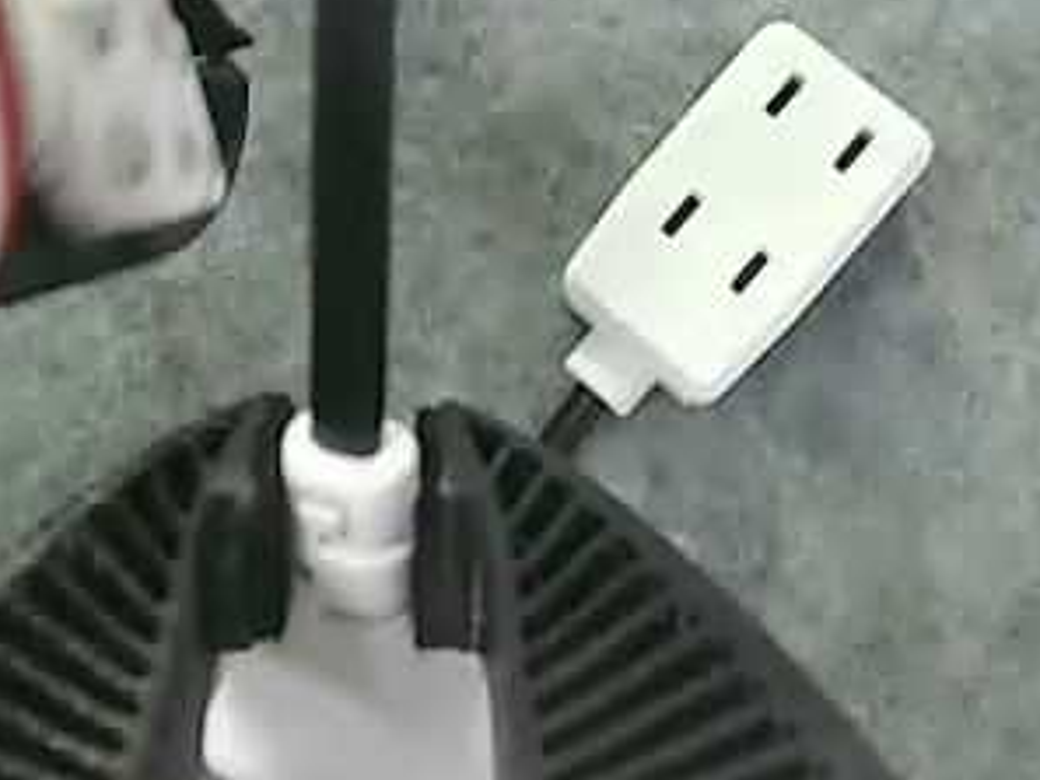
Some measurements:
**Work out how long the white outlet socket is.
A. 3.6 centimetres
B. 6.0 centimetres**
B

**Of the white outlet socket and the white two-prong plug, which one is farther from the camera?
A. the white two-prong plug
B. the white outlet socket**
B

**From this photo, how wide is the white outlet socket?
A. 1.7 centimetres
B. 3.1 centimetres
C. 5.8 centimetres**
B

